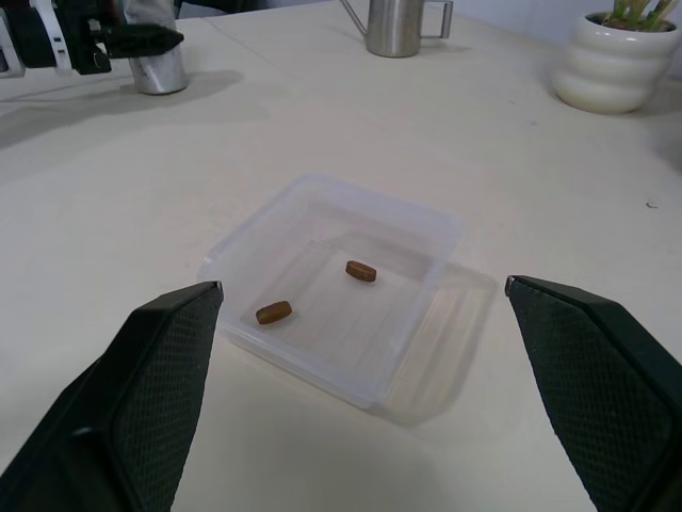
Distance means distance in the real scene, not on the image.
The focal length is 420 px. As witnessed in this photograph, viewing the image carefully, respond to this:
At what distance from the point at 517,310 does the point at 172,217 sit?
263 mm

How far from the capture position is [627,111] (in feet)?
1.503

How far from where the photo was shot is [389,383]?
0.695ft

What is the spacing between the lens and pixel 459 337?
234mm

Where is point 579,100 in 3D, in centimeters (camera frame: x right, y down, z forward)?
(27.8, -17.2, 46.4)

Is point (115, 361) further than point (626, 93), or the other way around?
point (626, 93)

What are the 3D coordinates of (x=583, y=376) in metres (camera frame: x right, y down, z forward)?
(0.045, 0.022, 0.074)

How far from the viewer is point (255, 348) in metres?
0.220

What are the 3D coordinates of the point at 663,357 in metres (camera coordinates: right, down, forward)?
(0.051, 0.016, 0.063)

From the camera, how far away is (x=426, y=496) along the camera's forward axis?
6.70 inches

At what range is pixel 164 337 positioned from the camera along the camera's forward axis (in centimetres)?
7.0

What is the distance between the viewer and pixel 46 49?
35.9cm

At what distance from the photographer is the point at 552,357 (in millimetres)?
84

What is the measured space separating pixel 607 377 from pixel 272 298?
204mm

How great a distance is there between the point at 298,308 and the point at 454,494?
0.411ft

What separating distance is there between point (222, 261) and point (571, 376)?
227 mm

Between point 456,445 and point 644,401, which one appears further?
point 456,445

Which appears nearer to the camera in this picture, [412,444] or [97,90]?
[412,444]

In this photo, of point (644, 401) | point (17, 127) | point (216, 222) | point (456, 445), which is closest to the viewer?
point (644, 401)

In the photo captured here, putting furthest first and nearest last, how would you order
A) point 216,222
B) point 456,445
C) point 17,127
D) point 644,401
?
1. point 17,127
2. point 216,222
3. point 456,445
4. point 644,401

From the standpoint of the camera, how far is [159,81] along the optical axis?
448 mm

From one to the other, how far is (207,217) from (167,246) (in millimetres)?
38

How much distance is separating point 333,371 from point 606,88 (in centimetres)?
44.9
